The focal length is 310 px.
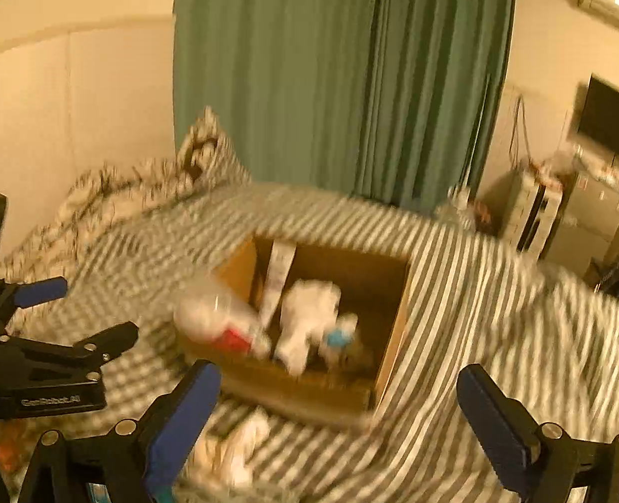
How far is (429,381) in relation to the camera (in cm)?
31.8

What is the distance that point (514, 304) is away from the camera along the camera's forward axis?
1.353ft

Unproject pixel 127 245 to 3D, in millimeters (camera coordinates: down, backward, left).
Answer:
(-16, -491, 329)

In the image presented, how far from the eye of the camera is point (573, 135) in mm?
1346

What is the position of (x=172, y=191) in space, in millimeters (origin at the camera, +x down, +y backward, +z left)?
(-125, -578, 278)

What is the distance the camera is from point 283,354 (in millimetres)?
326

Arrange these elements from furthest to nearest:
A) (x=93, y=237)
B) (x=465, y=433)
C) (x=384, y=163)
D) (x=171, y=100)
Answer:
(x=384, y=163), (x=171, y=100), (x=93, y=237), (x=465, y=433)

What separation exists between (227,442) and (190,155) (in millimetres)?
608

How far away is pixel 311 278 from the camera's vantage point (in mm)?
432

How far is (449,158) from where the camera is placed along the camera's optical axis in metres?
2.000

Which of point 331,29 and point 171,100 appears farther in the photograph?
point 331,29

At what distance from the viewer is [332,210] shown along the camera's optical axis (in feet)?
2.179

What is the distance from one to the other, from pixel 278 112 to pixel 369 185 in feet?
4.100

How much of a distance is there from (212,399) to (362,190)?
2.422m

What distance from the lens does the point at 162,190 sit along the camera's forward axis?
1.878 feet

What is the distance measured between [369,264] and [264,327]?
0.156m

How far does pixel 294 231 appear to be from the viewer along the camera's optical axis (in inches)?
23.34

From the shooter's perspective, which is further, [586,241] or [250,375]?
[586,241]

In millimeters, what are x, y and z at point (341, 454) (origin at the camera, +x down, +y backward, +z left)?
(206, -265, -28)

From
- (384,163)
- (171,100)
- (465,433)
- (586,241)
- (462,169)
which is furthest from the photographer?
(384,163)

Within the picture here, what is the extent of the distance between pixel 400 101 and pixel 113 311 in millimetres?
2167

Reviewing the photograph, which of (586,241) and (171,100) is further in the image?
(586,241)

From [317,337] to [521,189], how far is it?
161.9 centimetres
